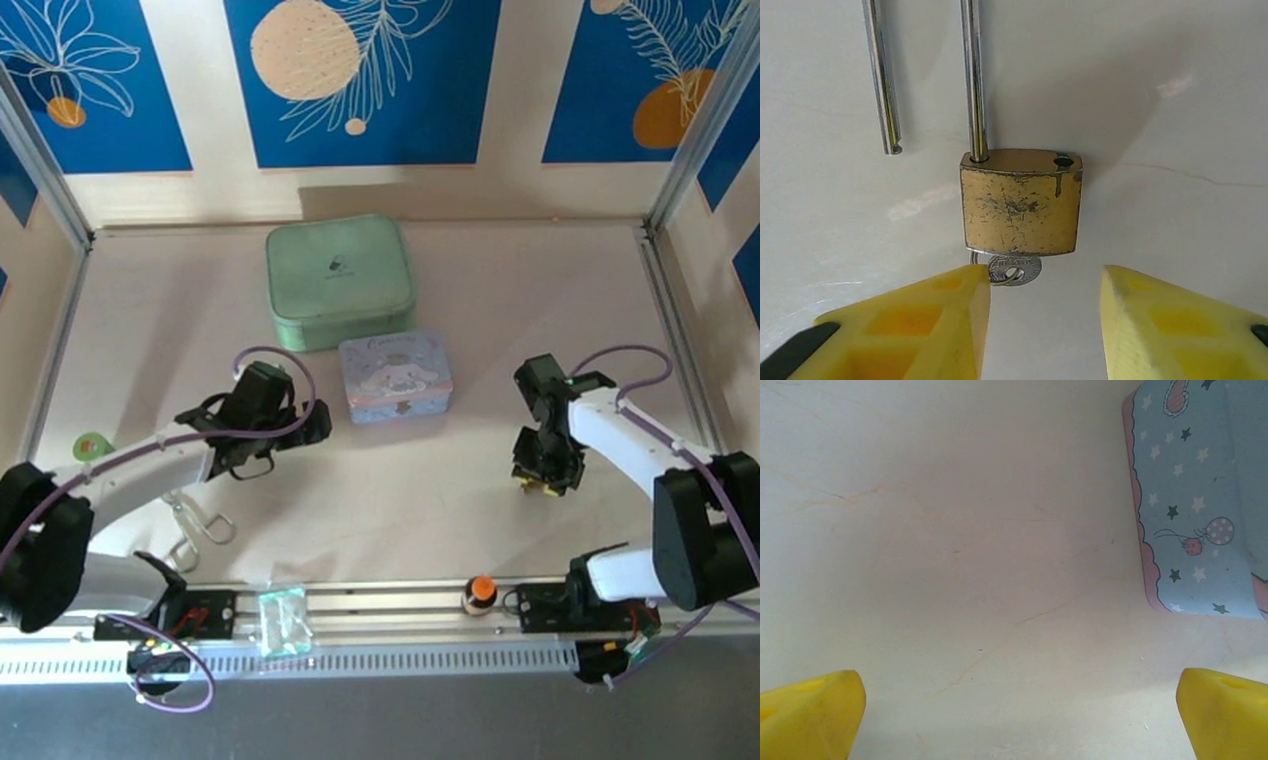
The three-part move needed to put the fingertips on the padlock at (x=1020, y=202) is one centimetre to the left, two centimetres up and one centimetre forward.
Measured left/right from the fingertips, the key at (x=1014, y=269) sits one centimetre to the left.
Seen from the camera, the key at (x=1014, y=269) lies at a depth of eleven centimetres.
